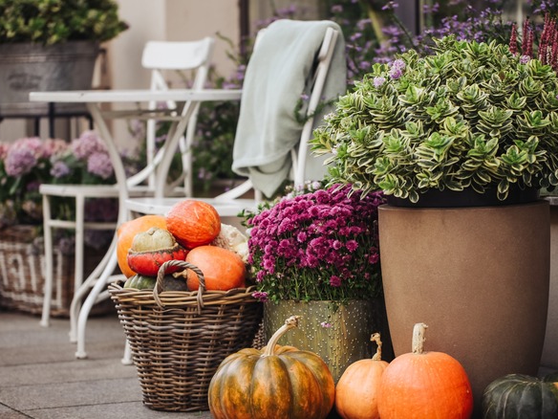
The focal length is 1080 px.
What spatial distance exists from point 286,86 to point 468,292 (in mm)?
1406

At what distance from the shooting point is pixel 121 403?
3.78 m

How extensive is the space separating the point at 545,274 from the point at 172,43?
289 centimetres

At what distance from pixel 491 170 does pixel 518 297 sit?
41 cm

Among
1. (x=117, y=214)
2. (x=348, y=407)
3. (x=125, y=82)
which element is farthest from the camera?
(x=125, y=82)

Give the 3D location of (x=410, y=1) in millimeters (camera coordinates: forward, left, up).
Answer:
(4983, -607, 960)

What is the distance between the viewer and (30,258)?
5666 millimetres

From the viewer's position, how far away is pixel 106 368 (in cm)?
441

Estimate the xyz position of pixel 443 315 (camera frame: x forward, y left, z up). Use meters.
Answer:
(3.20, -0.49, -0.31)

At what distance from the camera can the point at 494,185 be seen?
3.17 metres

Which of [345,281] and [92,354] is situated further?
[92,354]

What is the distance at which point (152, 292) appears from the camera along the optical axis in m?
3.58

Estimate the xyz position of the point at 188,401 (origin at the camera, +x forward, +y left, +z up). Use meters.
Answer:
(3.66, 0.31, -0.65)

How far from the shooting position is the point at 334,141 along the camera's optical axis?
342 centimetres

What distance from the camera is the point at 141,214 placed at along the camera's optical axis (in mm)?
4831

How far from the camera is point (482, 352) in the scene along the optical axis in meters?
3.20

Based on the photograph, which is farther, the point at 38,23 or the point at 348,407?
the point at 38,23

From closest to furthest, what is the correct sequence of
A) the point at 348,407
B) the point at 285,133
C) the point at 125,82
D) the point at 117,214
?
the point at 348,407
the point at 285,133
the point at 117,214
the point at 125,82

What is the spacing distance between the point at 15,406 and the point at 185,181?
1.77 m

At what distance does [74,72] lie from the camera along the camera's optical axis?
20.5 feet

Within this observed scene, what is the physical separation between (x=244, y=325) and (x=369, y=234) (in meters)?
0.54

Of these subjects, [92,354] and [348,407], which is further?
[92,354]

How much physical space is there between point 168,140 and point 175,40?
6.34ft
